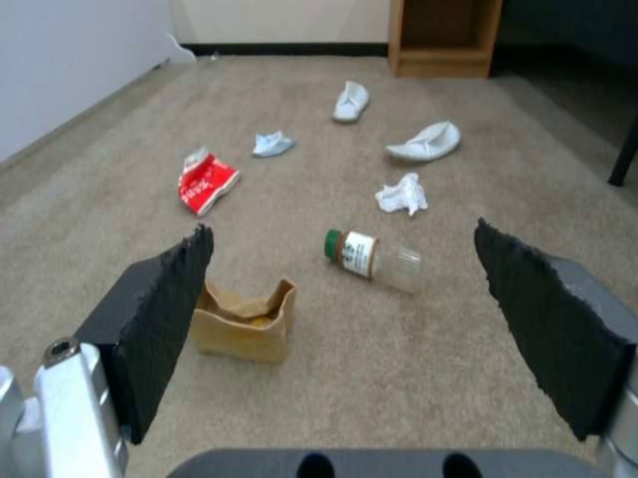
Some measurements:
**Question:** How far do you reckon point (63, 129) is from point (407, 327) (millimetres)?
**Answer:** 1150 millimeters

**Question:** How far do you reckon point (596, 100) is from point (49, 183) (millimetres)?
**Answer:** 1708 millimeters

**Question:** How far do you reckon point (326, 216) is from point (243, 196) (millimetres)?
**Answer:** 204 millimeters

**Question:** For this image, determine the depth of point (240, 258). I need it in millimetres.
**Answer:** 603 millimeters

